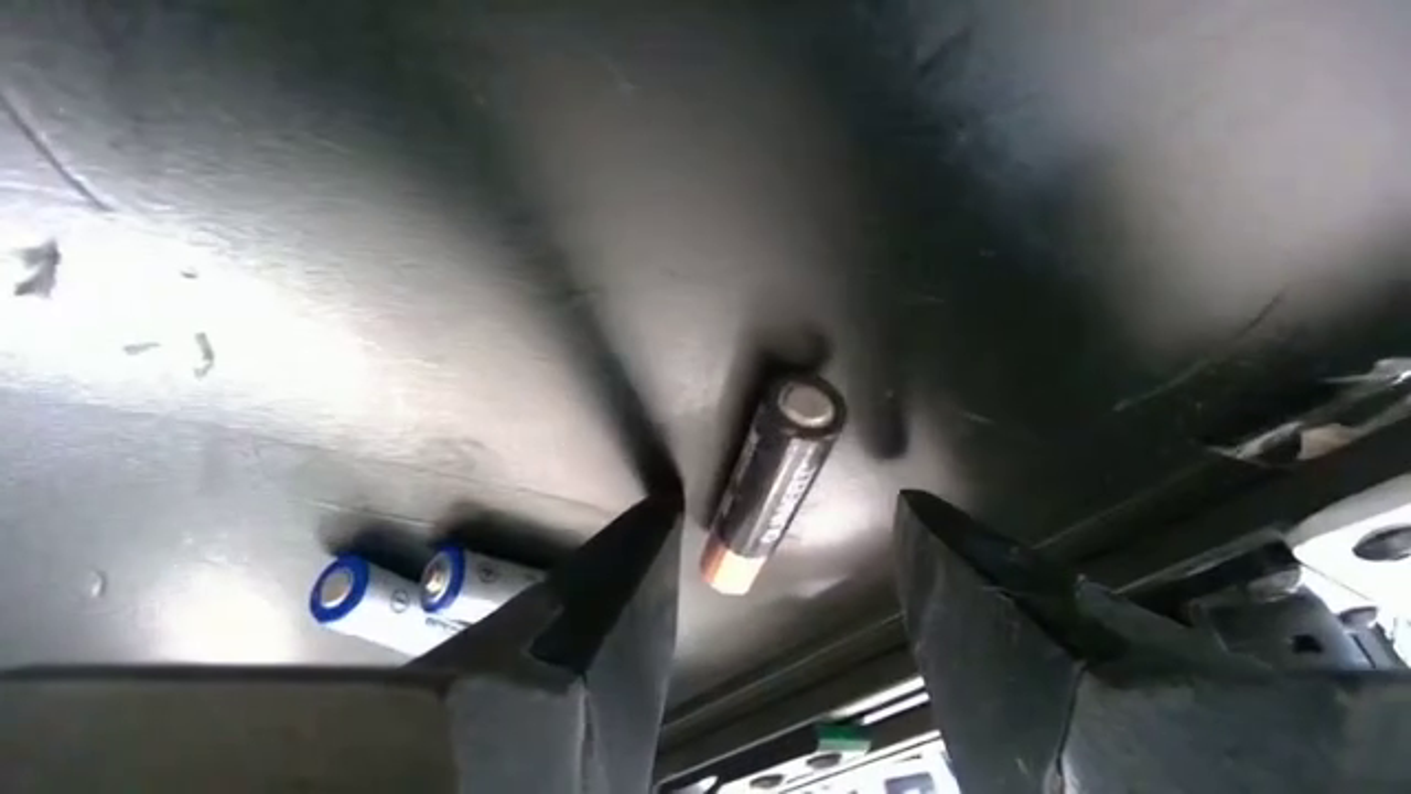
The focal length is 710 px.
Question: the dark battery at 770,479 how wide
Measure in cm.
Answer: 1.1 cm

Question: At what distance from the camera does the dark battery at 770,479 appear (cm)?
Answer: 9.1 cm

